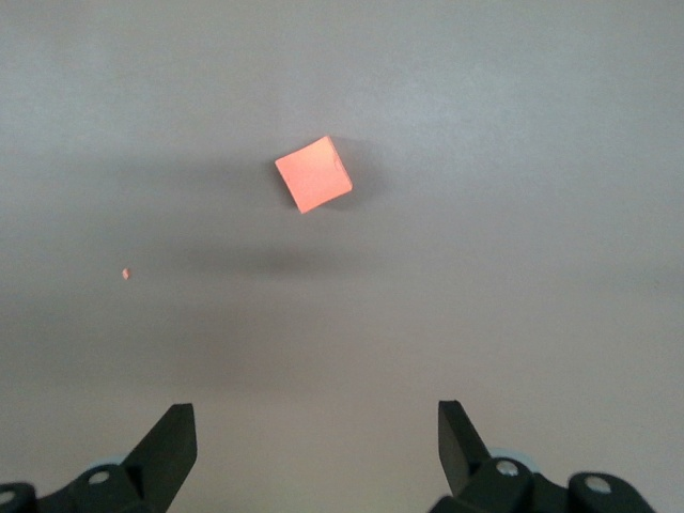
the orange block at [313, 173] grasp width:
2.6 inches
measured distance the orange block at [313, 173] to the tiny orange crumb at [127, 274]:
11.6 inches
the tiny orange crumb at [127, 274] distance to camera:
21.3 inches
lens-to-orange block at [313, 173] distance:
17.2 inches
